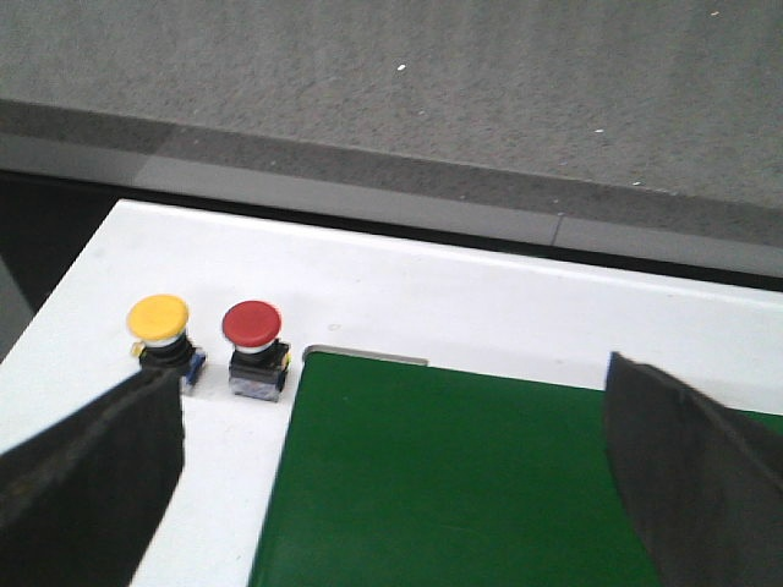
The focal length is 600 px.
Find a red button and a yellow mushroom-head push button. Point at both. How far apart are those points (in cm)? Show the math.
Red button: at (251, 323), depth ≈ 39.3 cm
Yellow mushroom-head push button: at (159, 317), depth ≈ 39.4 cm
Offset across the image ≈ 6.0 cm
Depth offset = 39.4 − 39.3 = 0.1 cm
Total distance = √(offset across the image² + depth offset²) = √(6.0² + 0.1²) = 6.0 cm
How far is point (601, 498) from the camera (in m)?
0.329
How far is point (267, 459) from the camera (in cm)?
40.6
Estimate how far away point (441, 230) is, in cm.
56.6
